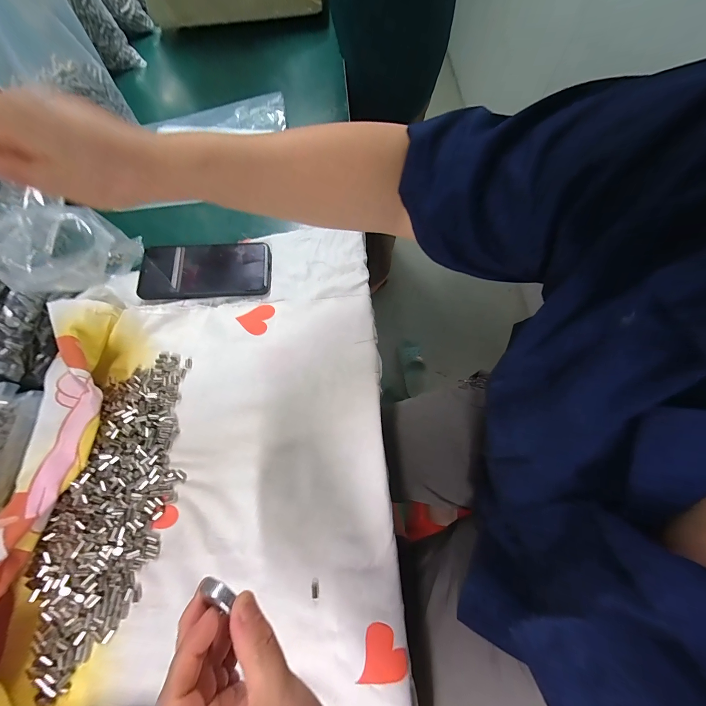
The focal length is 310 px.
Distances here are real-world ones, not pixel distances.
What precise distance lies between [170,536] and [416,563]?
368 millimetres

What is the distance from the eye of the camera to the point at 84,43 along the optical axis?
0.420m

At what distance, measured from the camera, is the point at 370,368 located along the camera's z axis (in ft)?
1.190

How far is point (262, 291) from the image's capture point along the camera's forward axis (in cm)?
39.8

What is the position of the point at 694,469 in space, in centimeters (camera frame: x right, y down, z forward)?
(16.1, 5.5, 14.5)

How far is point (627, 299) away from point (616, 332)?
17mm

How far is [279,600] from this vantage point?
28.1 centimetres

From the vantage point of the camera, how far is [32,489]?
0.284 meters

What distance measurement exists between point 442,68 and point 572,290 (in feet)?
2.065

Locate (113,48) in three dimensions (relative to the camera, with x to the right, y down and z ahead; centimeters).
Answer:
(-42.7, -54.3, 54.7)

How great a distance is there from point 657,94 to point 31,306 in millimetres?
562

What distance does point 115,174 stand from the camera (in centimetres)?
20.4

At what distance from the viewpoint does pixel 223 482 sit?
1.054ft

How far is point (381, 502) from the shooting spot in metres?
0.311

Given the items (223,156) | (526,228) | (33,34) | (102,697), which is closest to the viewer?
(526,228)

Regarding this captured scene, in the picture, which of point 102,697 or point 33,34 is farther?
point 33,34

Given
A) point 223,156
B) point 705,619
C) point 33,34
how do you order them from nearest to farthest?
point 705,619 < point 223,156 < point 33,34

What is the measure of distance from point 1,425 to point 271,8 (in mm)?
799

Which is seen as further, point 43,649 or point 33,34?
point 33,34

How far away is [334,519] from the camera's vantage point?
30.5cm

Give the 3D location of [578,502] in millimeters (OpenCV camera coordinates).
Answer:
(153, 101, 208)

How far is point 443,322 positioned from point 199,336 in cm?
94.8

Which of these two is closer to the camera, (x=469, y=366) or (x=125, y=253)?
(x=125, y=253)
